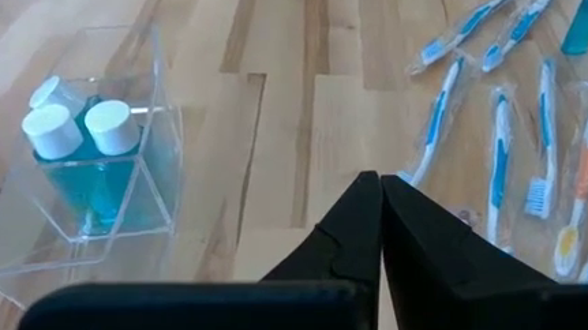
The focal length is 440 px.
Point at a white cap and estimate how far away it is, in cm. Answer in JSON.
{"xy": [109, 123], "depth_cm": 22.9}
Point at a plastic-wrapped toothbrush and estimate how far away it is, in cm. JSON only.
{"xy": [439, 47], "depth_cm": 41.8}
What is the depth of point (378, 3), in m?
0.49
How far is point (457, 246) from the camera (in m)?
0.07
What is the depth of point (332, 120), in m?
0.36
